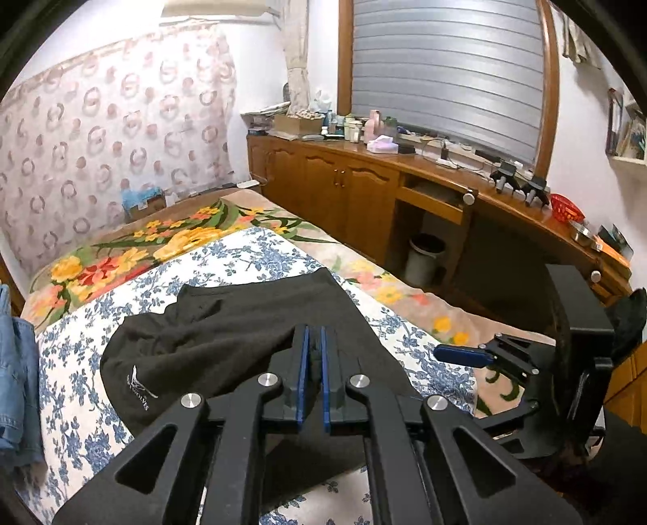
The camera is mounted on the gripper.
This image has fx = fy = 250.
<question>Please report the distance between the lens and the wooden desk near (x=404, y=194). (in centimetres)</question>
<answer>Maybe 117.8 cm.</answer>
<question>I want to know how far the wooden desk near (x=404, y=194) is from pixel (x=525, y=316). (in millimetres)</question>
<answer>Roughly 831 mm.</answer>
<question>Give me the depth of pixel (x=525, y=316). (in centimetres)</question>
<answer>It's 58.7 cm away.</answer>
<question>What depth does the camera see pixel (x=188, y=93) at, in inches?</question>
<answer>I'd estimate 54.5 in.</answer>
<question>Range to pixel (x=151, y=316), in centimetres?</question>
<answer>27.7 cm from the camera.</answer>
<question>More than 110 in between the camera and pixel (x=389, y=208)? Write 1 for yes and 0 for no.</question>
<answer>0</answer>
